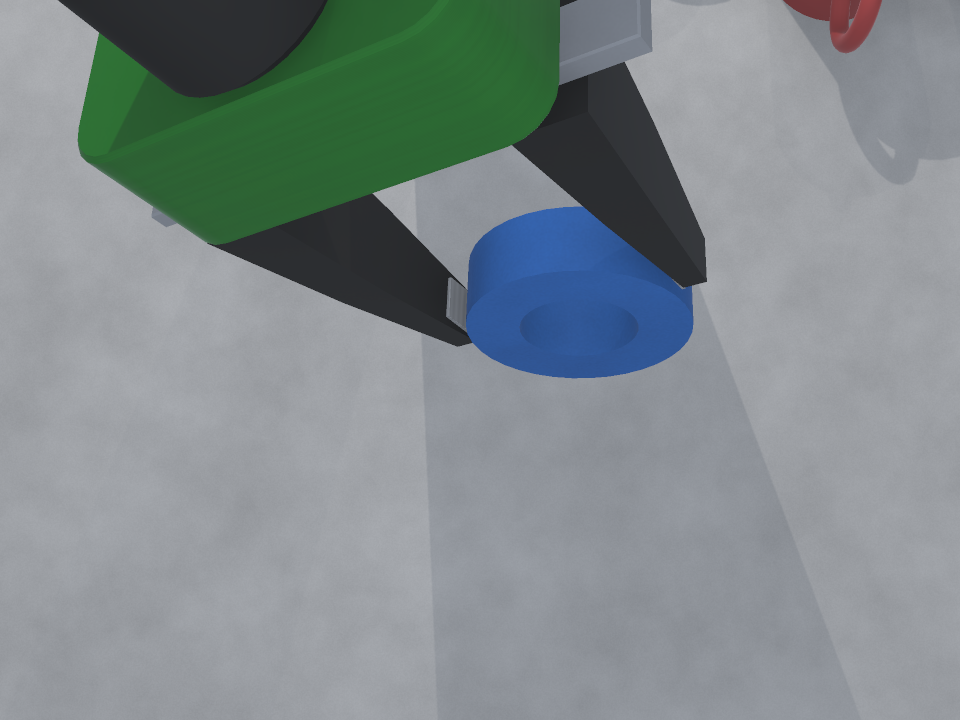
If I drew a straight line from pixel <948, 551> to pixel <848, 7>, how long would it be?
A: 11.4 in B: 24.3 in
A

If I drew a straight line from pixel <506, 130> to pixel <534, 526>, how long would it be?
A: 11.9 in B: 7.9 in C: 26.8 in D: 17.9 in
D

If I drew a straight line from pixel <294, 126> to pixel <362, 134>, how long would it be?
0.5 in

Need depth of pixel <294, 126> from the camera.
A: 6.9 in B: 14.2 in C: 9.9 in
C

